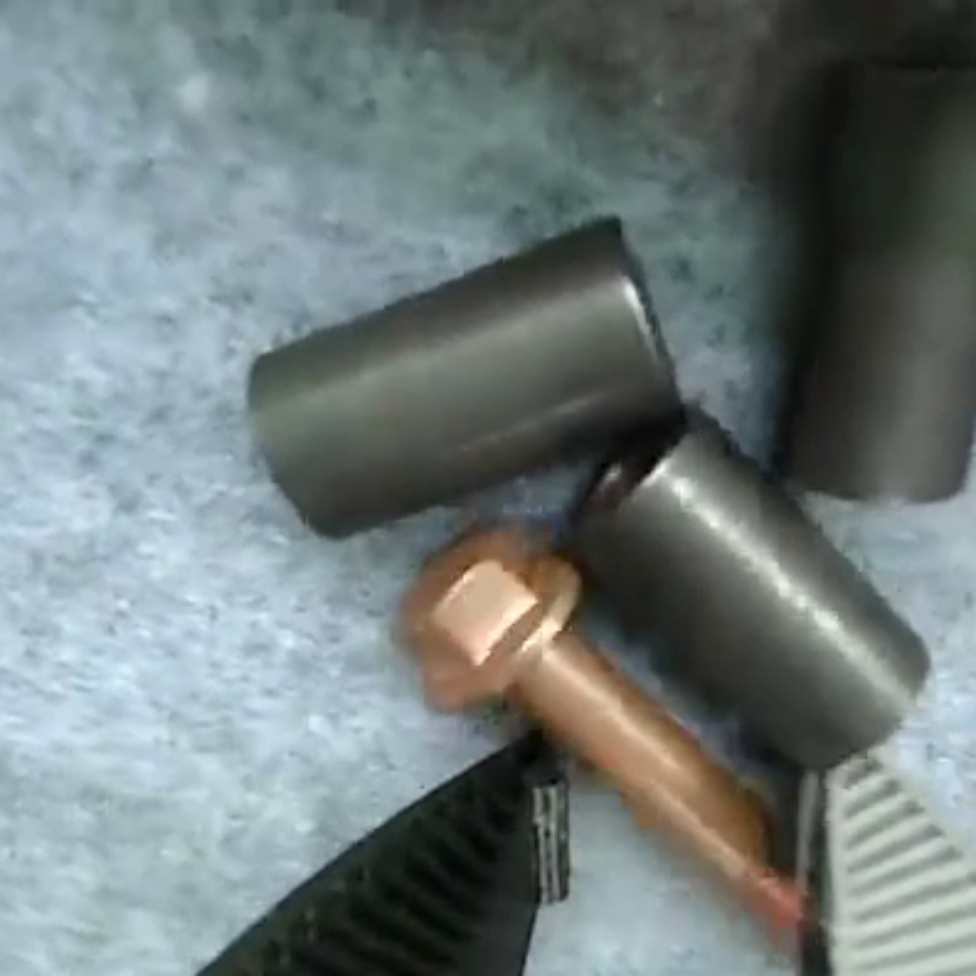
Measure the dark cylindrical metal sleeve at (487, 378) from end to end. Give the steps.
Physical size ≈ 3.7 cm
Edge pixels: (268, 466), (650, 313)
Size in the image = sqrt((650 - 268)^2 + (466 - 313)^2) = 412 px
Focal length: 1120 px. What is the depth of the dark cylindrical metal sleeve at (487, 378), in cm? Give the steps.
Depth = focal length * physical size / size in the image = 1120 * 3.7 / 412 = 10.1 cm
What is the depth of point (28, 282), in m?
0.106
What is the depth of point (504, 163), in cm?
10.2
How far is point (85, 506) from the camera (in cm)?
11.5
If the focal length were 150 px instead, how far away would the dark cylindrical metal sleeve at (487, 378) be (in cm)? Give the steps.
Depth = focal length * physical size / size in the image = 150 * 3.7 / 412 = 1.3 cm
